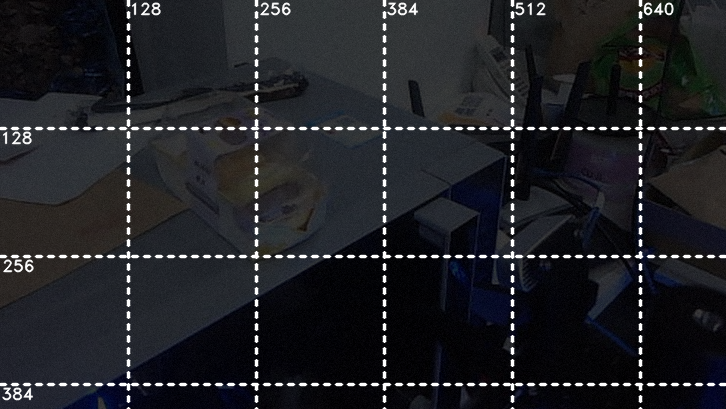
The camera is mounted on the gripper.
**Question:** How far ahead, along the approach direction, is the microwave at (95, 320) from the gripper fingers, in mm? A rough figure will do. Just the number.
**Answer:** 202

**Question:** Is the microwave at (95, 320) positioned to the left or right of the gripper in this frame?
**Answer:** left

